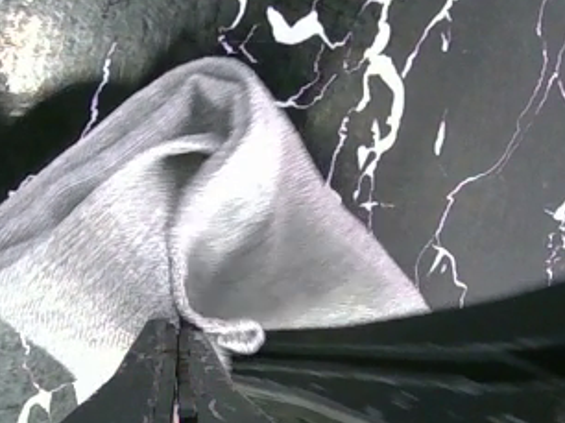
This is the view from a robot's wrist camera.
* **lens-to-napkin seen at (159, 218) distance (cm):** 15
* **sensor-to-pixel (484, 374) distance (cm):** 13
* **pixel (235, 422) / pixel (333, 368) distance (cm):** 6
